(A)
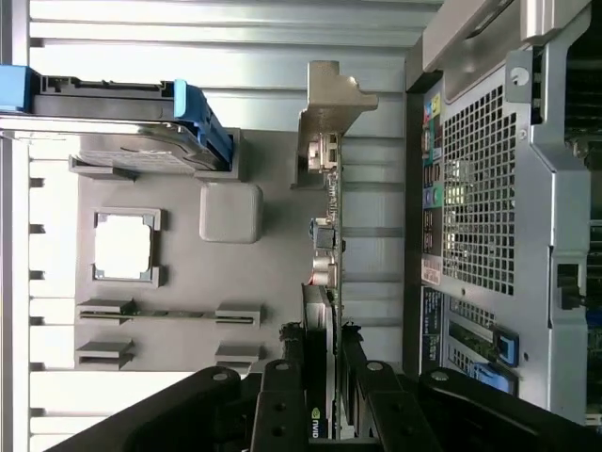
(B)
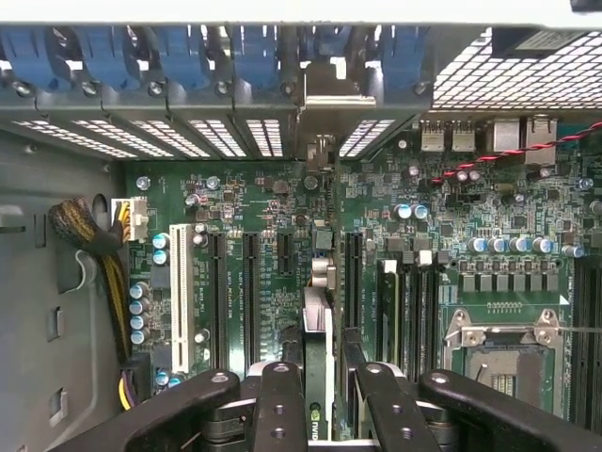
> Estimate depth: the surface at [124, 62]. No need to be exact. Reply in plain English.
Approximately 4 in.
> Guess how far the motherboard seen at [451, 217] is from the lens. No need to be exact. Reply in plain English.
Roughly 9 in.
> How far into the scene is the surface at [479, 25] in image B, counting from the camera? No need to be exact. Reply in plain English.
It's about 3 in away.
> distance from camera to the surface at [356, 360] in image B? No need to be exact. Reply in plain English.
Roughly 5 in from the viewpoint.
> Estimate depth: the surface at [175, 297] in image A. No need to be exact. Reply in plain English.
The depth is 12 in.
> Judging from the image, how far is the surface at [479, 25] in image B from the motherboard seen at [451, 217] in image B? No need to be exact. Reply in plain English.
Close to 6 in.
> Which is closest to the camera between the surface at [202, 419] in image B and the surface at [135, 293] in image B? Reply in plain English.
The closer one is the surface at [202, 419] in image B.
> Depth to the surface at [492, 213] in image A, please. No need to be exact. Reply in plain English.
Looks like 8 in.
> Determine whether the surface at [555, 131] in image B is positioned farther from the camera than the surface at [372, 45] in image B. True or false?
true
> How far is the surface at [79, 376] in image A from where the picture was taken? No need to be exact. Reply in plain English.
About 13 in from the camera.
